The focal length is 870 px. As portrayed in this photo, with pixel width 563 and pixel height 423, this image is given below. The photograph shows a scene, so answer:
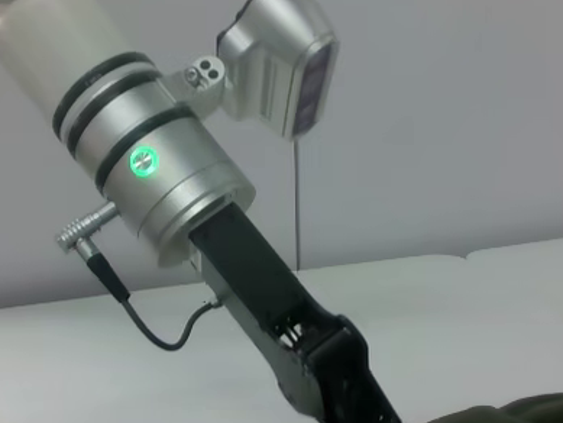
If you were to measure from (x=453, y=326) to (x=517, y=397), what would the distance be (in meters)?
0.123

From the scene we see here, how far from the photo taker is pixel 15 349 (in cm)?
66.6

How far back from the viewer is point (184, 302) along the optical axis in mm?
758

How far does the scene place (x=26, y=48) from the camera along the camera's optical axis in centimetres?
42.7

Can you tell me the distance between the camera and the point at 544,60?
86.8cm

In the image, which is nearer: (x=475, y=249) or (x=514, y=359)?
(x=514, y=359)

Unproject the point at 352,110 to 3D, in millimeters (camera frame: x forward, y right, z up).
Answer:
(835, 66, 94)

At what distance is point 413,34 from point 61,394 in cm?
46.0

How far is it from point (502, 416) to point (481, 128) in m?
0.418

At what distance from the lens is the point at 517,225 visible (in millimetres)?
917

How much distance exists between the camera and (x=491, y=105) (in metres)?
0.869

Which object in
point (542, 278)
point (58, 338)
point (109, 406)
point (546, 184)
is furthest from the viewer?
point (546, 184)

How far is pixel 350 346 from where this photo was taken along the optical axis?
15.08 inches

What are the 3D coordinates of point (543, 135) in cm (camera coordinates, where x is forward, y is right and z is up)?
(89.3, 25.8, 7.4)

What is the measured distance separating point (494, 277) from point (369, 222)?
136mm

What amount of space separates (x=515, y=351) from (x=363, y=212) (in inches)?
10.29

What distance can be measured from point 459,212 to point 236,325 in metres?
0.303

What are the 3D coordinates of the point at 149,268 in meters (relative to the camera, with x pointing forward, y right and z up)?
(0.825, -0.125, -0.054)

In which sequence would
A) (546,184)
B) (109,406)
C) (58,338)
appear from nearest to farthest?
(109,406) → (58,338) → (546,184)

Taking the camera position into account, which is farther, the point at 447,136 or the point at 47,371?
the point at 447,136

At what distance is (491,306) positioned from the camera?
73.5 cm

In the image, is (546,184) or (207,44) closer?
(207,44)

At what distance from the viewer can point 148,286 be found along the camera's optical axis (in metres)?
0.828
